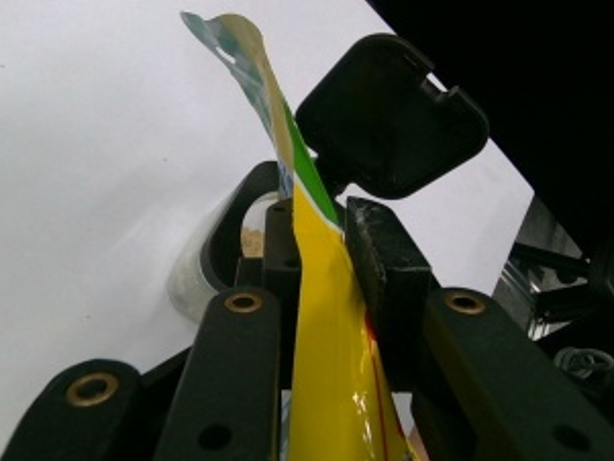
the squarish black hinged lid near (390,115) z-depth: 20.1 cm.
depth to the spot at (190,41): 32.0 cm.
far object the spot at (470,164) vs the spot at (294,29): The spot at (470,164).
the spot at (549,396) camera distance: 5.8 cm.
distance the spot at (549,396) to the squarish black hinged lid near (390,115): 16.1 cm.
